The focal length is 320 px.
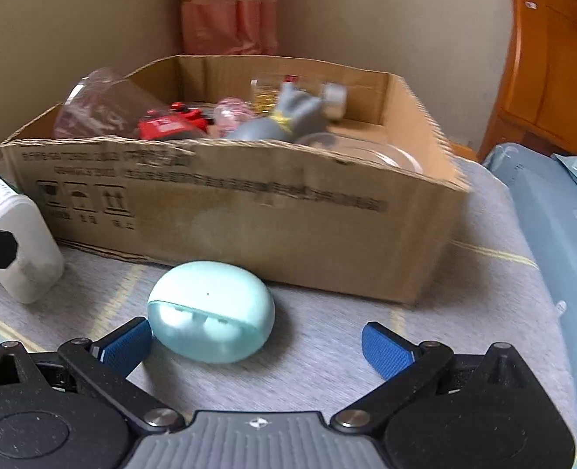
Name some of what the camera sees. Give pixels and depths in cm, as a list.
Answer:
- mint-green oval case [211, 317]: 12.3 cm

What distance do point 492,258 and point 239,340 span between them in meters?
0.20

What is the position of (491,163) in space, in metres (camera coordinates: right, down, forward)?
(0.592, -0.209, 0.796)

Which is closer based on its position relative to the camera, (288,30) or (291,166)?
(291,166)

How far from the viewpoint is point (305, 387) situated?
132 millimetres

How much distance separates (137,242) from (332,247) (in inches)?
4.09

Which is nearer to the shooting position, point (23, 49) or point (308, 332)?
point (308, 332)

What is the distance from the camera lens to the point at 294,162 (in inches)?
4.81

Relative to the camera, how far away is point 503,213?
259 millimetres

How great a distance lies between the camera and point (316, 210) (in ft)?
0.44

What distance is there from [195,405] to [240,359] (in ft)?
0.09

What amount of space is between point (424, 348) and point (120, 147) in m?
0.14

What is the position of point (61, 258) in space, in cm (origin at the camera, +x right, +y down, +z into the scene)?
(-12.9, 1.3, 15.3)

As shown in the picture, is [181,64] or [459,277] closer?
[459,277]

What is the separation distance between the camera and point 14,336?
0.13 m

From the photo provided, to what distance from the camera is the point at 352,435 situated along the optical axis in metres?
0.05

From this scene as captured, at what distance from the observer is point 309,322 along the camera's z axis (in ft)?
0.52

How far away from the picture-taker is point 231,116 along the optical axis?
0.25m
